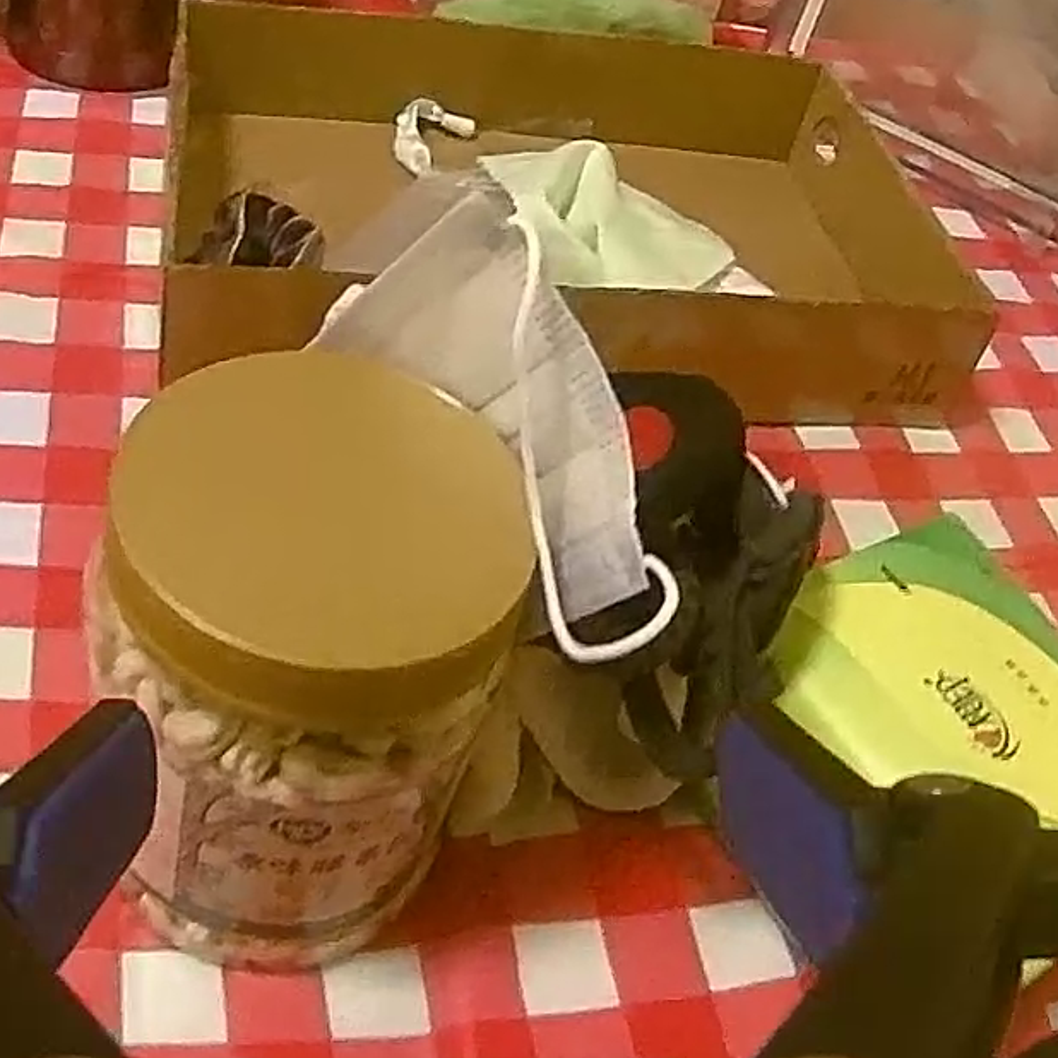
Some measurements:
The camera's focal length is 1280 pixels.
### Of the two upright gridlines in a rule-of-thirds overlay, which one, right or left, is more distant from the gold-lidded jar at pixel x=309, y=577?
right

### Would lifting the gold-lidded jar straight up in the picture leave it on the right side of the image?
no

